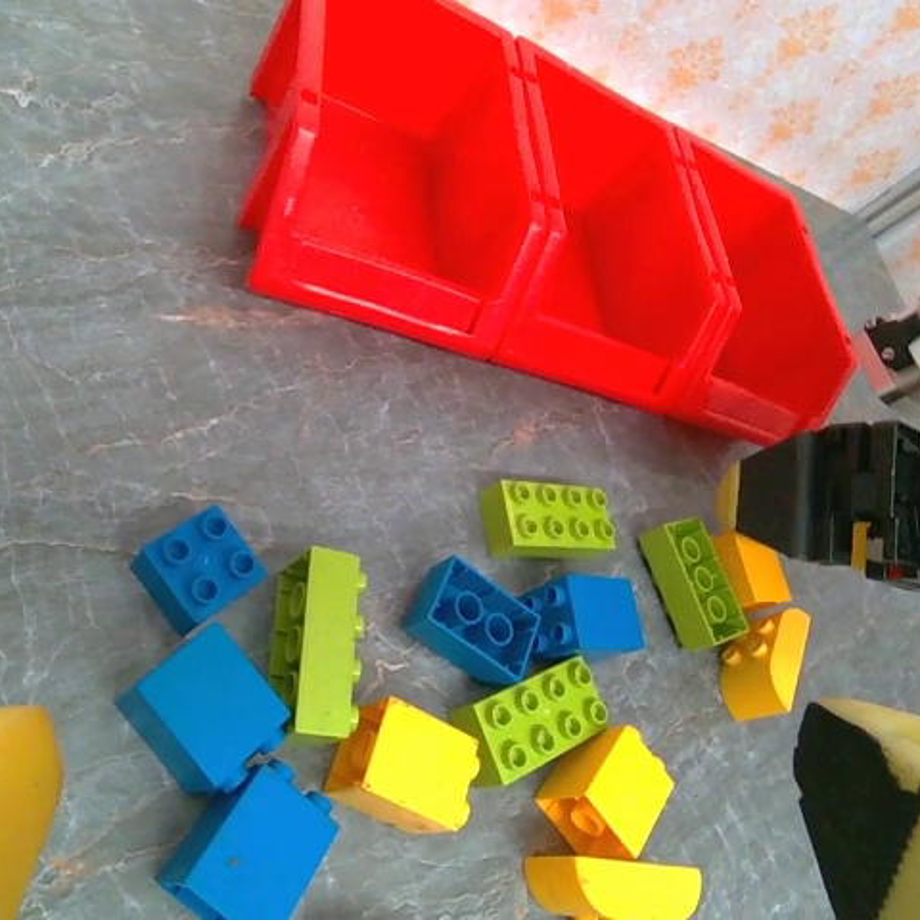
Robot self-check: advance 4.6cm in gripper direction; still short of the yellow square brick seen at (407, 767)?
yes
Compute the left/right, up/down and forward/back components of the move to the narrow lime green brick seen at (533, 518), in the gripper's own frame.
You'd move 5.0cm right, 9.8cm down and 22.5cm forward.
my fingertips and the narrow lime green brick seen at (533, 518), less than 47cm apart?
yes
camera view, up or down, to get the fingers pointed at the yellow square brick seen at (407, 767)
Down in the wrist-cam view.
